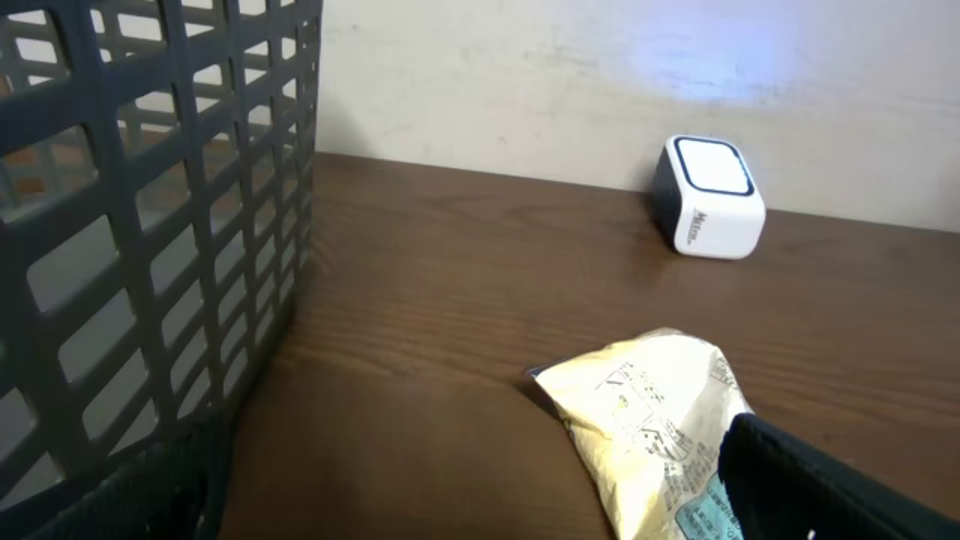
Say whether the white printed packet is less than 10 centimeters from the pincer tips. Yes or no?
No
